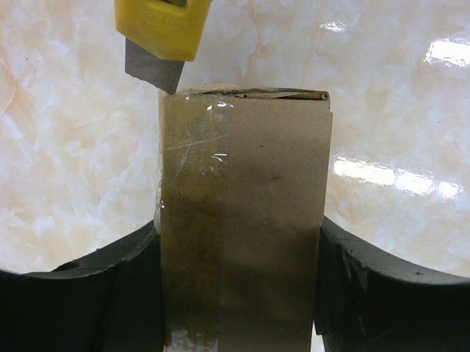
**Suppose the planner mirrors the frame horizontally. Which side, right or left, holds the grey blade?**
right

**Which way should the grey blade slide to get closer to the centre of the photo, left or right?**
right

